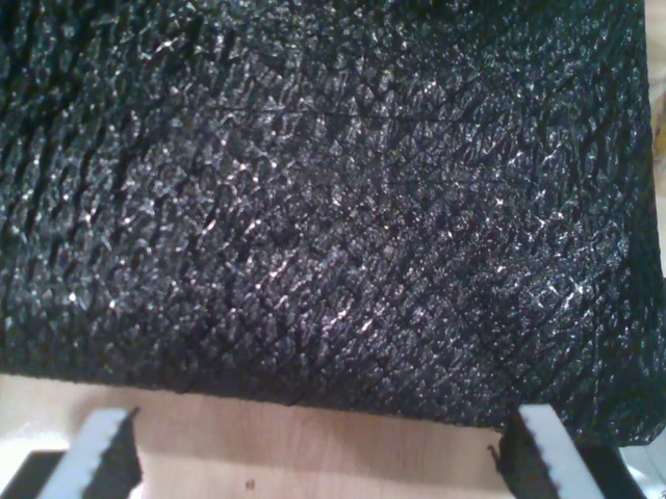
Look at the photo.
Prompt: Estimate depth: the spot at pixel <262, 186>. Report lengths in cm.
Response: About 22cm.

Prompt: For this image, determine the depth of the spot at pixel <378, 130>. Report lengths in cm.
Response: About 23cm.

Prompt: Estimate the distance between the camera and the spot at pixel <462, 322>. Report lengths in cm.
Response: About 23cm.

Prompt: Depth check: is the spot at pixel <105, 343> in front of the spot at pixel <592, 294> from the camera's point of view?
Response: Yes.

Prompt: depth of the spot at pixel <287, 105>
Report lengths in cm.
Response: About 23cm.

